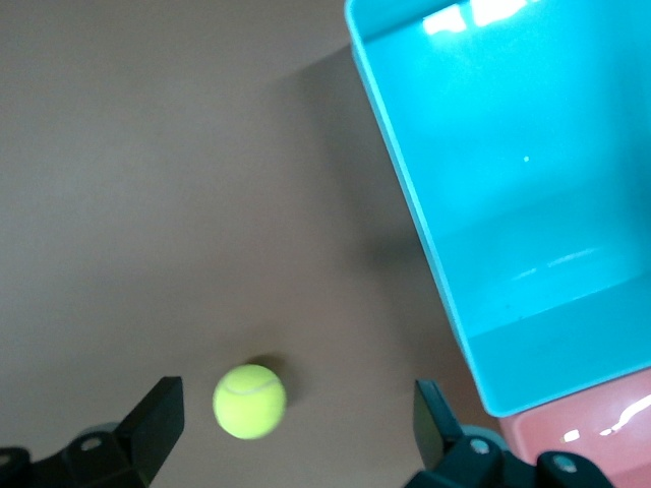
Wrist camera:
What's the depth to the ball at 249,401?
roughly 35.3 centimetres
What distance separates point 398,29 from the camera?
roughly 31.2 centimetres
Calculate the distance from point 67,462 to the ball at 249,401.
roughly 26.7 centimetres
